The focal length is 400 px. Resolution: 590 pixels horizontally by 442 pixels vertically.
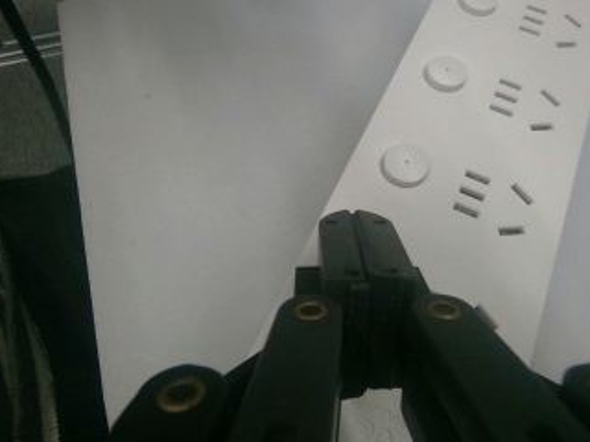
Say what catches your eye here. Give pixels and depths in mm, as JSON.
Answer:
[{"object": "strip", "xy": [489, 139], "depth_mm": 131}]

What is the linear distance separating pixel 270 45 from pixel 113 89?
7.4 centimetres

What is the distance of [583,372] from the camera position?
0.056 meters

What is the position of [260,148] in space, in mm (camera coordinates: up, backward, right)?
(30, -167, -14)

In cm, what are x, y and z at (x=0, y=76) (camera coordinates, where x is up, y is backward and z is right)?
(37.7, -106.0, -76.5)

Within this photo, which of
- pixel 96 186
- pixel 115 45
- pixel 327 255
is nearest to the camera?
pixel 327 255

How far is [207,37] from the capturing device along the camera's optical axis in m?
0.192

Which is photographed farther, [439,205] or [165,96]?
[165,96]

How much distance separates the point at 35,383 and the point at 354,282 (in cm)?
18.9

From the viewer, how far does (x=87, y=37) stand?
19.1cm

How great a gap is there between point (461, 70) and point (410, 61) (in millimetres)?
19

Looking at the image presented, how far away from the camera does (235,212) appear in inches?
6.11

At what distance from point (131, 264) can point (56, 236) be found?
0.136m

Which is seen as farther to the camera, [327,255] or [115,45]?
[115,45]

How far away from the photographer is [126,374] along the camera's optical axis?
13.1cm

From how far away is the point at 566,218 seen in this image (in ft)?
0.506

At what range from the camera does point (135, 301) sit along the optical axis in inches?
5.55

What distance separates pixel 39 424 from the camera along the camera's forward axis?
0.606 feet
